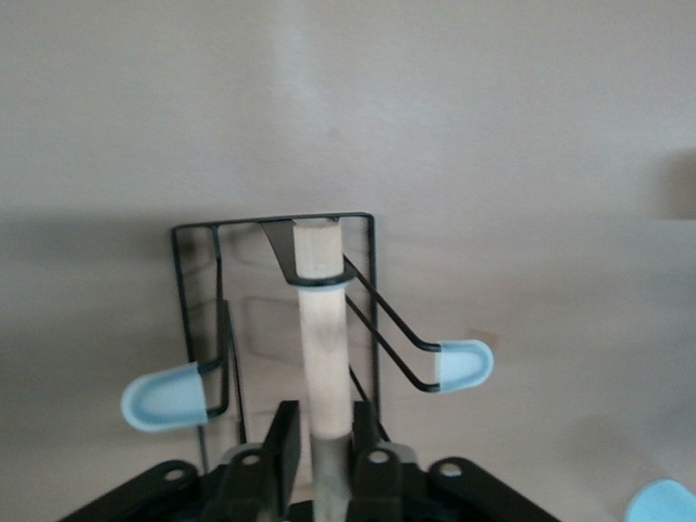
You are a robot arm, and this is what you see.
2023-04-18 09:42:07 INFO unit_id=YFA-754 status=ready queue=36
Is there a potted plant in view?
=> No, there is no potted plant in view.
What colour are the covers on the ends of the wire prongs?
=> Light blue
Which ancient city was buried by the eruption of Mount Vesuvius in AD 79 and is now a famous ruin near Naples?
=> The city was Pompeii.
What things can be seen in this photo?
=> A black wire rack, a pale rod, a black gripper and a plain wall or surface
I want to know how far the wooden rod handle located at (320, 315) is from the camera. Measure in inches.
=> 4.9
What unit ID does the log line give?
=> YFA-754
